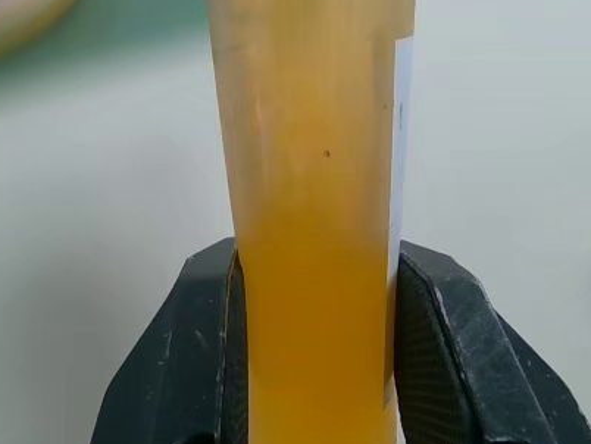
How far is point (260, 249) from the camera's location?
3.36 inches

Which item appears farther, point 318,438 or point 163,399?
point 318,438

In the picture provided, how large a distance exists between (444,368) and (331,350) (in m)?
0.022

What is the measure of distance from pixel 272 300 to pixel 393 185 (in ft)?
0.080

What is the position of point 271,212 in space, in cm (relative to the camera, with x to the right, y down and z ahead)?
(-0.4, -0.1, 8.2)

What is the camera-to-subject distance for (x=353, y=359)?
8.9cm

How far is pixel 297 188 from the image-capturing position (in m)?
0.079

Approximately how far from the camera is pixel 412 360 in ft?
0.273

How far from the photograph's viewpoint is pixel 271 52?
0.074 meters

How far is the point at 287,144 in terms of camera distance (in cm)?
7.8

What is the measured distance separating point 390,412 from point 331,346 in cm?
2.0

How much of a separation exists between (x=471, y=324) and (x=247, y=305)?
3.4 cm

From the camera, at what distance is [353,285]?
0.084m

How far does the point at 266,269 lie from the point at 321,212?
13 millimetres

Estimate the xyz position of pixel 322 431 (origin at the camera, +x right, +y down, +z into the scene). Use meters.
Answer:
(0.004, 0.034, 0.093)

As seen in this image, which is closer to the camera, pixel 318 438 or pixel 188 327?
pixel 188 327

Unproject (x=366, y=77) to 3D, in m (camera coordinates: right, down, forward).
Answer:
(0.009, -0.019, 0.075)

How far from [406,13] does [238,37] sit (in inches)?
0.88

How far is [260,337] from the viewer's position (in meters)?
0.091

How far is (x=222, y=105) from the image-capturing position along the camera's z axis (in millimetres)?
83
